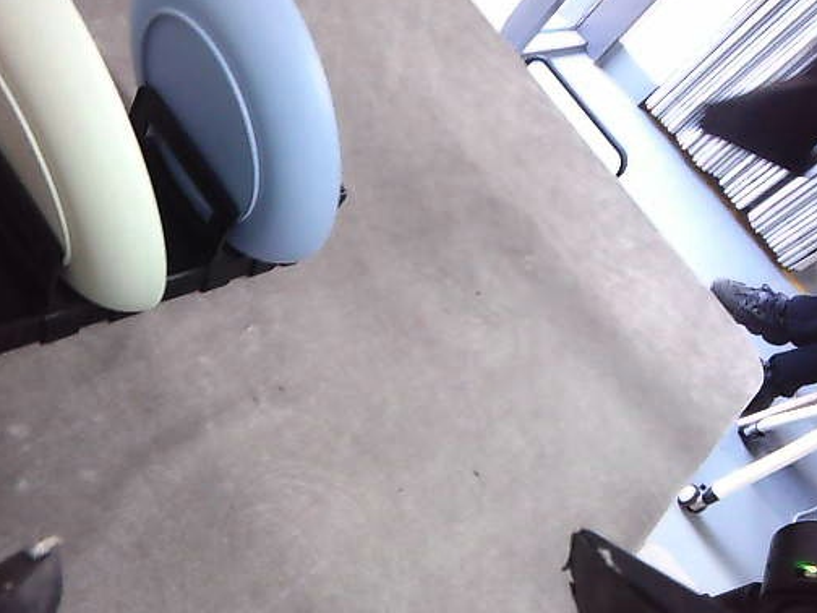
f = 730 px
> How far are you from the blue plate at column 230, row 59? Measure from the fingertips. Reply in plain English.
The gap is 12.4 in.
